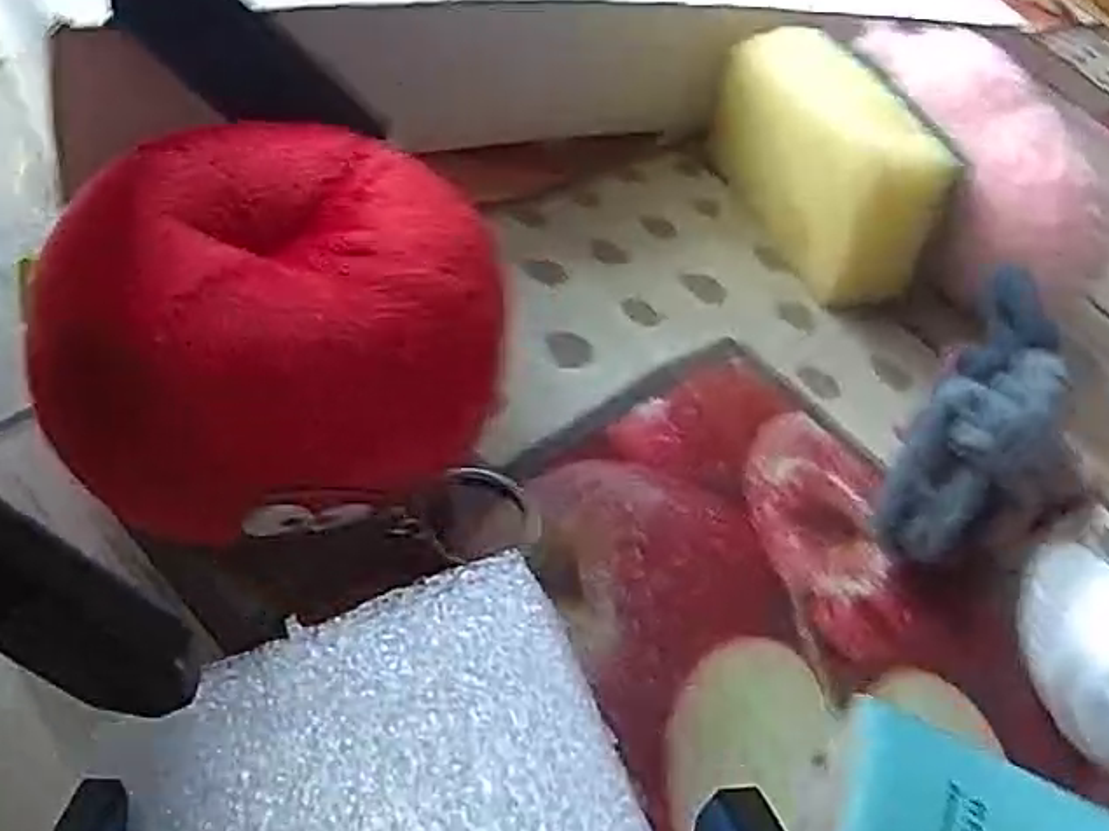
To place the yellow-green sponge at the pink plush, the robot would have to move it horizontally to the right in the image.
Left/right direction to push the pink plush to the red ball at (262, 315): left.
Toward the red ball, the yellow-green sponge must move in the image in this vertical direction: down.
Pushing the yellow-green sponge to the red ball moves it, in depth from the camera, closer
Distance to the camera of the pink plush, compared with the red ball: farther.
